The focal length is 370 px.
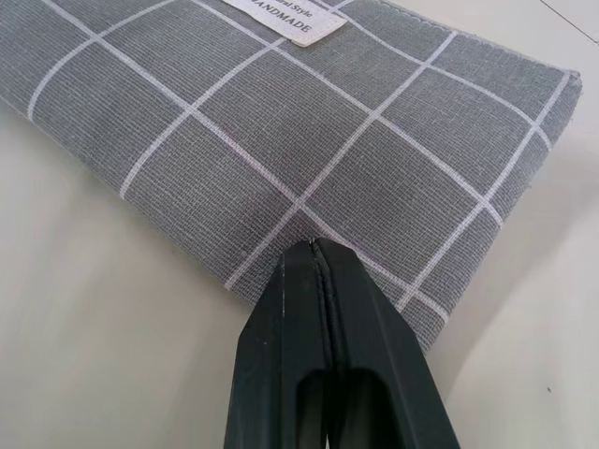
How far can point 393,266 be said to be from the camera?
0.311 ft

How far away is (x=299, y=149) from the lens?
4.09 inches

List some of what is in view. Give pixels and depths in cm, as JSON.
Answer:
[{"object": "pouch", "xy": [299, 139], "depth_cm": 10.5}]

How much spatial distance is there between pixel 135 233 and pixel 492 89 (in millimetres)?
121

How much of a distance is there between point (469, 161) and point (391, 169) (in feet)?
0.075

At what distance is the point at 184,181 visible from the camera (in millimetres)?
98

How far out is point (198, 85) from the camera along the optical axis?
0.108 metres

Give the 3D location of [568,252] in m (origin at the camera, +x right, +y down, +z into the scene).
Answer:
(0.089, 0.009, 0.119)

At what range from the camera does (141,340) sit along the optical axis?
96 mm

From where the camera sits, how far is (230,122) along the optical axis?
0.343ft

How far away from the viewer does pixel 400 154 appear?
0.347ft

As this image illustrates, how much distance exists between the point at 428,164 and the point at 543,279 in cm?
5.4

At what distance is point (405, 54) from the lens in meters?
0.127

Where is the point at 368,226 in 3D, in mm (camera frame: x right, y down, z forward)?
(20, 1, 99)

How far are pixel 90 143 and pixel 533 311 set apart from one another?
0.451ft
